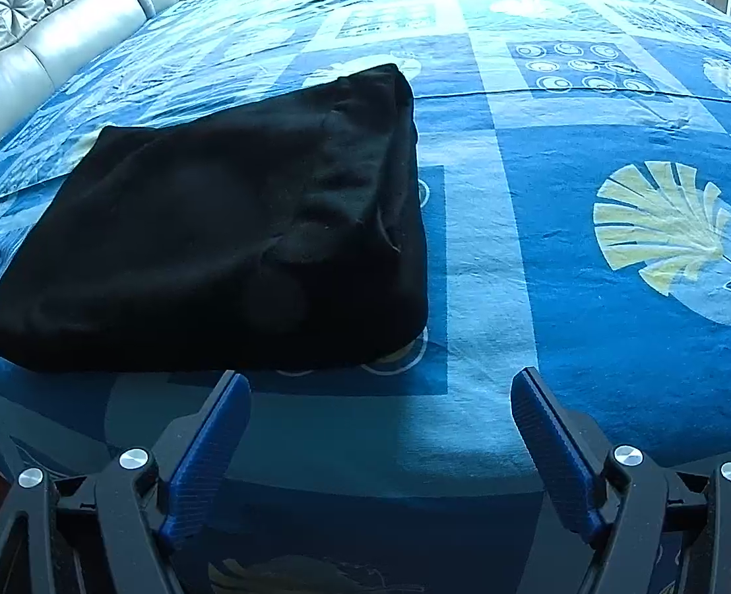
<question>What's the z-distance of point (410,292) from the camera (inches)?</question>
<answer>In this image, the depth of point (410,292) is roughly 6.3 in.</answer>
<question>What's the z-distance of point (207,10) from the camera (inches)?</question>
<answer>In this image, the depth of point (207,10) is roughly 39.3 in.</answer>
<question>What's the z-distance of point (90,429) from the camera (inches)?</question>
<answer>In this image, the depth of point (90,429) is roughly 7.3 in.</answer>
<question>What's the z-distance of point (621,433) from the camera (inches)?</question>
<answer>In this image, the depth of point (621,433) is roughly 5.3 in.</answer>
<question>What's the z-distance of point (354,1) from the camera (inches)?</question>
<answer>In this image, the depth of point (354,1) is roughly 23.6 in.</answer>
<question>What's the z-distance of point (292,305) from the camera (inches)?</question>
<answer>In this image, the depth of point (292,305) is roughly 6.1 in.</answer>
